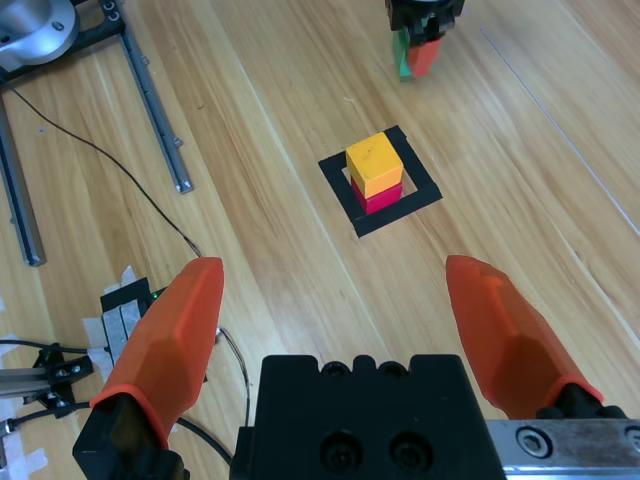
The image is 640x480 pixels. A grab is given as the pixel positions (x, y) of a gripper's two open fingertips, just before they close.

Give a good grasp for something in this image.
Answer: [[338, 201], [410, 150]]

